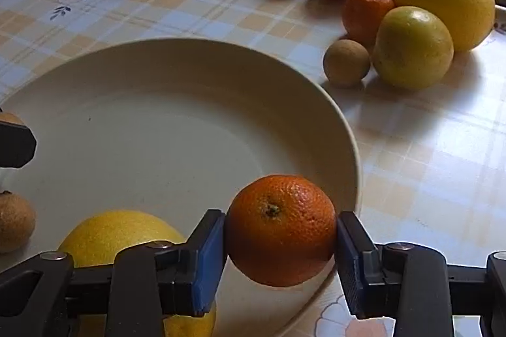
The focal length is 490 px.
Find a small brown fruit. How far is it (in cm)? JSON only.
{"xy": [347, 63], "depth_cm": 27.5}
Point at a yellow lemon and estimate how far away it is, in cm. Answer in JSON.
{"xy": [120, 228], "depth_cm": 13.7}
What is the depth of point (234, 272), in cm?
19.5
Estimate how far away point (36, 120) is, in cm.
25.3
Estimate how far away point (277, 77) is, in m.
0.26
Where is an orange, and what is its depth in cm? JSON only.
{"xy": [281, 229], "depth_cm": 13.0}
